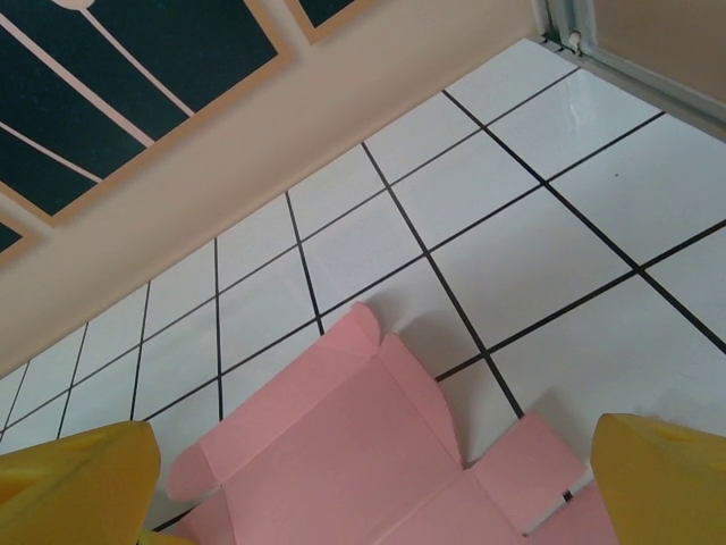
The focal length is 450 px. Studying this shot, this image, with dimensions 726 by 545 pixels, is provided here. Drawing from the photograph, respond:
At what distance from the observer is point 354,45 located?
451mm

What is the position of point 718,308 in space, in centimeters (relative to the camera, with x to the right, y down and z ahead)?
(18.1, 1.6, 22.6)

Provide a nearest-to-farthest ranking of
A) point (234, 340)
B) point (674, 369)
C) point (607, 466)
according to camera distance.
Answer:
point (607, 466) < point (674, 369) < point (234, 340)

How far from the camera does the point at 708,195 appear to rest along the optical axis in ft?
0.863

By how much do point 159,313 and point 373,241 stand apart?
0.257 metres

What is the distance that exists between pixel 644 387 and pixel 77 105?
20.23 inches

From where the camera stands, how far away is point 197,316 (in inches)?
17.47

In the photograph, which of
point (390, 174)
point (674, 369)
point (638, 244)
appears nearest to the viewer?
point (674, 369)

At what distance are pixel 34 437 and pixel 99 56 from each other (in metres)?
0.384

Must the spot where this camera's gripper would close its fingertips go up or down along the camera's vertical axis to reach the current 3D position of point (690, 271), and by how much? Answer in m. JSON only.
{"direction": "up", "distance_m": 0.037}

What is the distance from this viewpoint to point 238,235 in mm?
495

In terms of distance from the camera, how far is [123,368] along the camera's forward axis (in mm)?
453

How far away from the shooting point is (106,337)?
1.660ft

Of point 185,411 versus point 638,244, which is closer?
point 638,244

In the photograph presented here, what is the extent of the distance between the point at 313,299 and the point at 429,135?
197 millimetres

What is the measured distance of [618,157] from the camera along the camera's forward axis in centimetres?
31.1

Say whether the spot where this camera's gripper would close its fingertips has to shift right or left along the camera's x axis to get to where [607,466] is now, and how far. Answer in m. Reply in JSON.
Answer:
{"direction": "right", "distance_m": 0.047}

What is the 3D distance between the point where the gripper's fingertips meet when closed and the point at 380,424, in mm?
194

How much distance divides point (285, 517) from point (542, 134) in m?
0.337

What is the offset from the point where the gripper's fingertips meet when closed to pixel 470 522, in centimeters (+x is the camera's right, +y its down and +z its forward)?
(5.2, 8.9, 13.0)

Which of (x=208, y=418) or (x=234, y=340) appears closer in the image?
(x=208, y=418)

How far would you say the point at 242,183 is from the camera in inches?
20.36

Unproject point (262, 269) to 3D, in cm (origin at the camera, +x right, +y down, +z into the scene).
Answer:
(-9.7, -0.7, 43.6)

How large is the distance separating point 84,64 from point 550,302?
447 millimetres

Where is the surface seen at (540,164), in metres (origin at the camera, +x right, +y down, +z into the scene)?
(0.137, -0.087, 0.343)

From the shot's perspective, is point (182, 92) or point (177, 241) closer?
point (182, 92)

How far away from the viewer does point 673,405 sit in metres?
0.211
